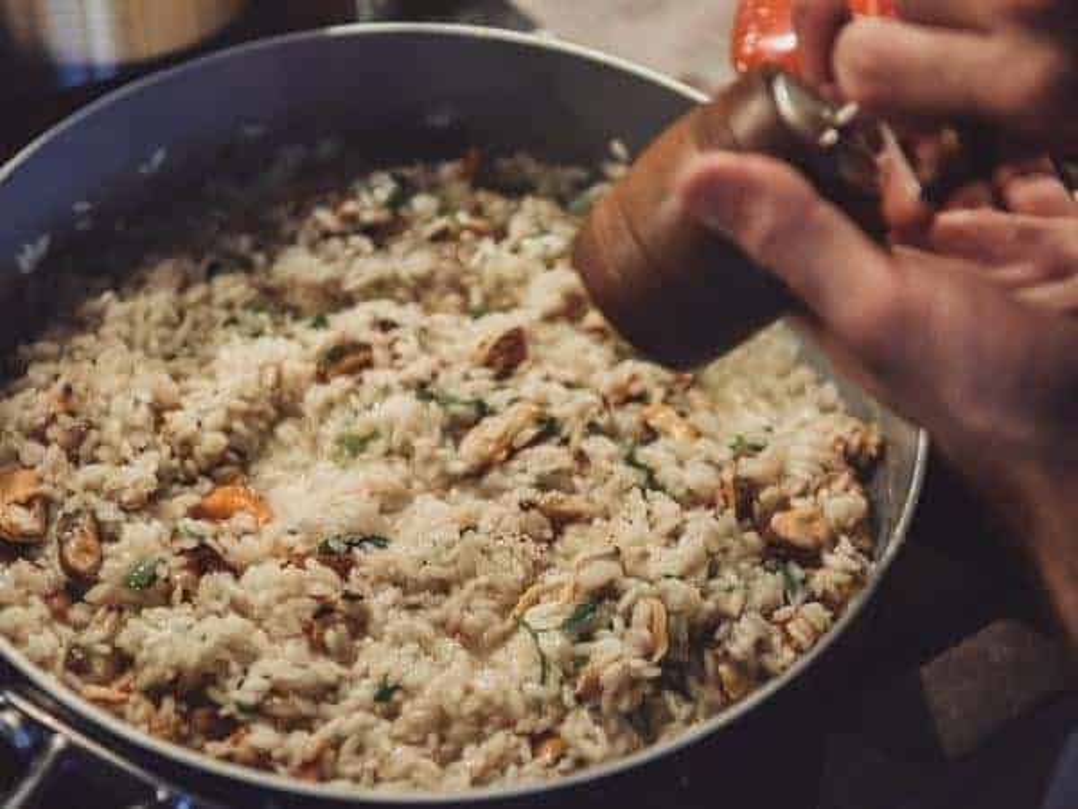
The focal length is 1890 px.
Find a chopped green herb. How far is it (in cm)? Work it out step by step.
Position in the image: (353, 543)
Edges: (318, 547), (388, 540)
Apparent span = √((388 - 318)² + (547 - 540)²) = 70 px
Actual span ≈ 2.1 cm
Distance = focal length × actual span / apparent span = 1890 × 2.1 / 70 = 56.7 cm
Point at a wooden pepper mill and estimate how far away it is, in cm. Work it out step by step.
Position in the image: (694, 263)
Edges: (615, 328), (827, 101)
Apparent span = √((827 - 615)² + (328 - 101)²) = 311 px
Actual span ≈ 8.1 cm
Distance = focal length × actual span / apparent span = 1890 × 8.1 / 311 = 49.2 cm
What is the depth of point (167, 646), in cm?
52.4
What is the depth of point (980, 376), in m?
0.423
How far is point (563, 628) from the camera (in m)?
0.535
